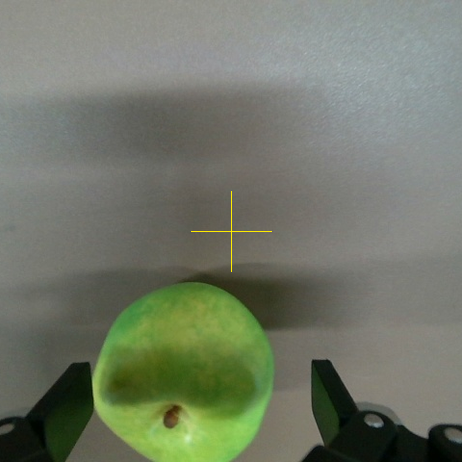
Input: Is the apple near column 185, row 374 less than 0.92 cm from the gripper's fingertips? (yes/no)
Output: no
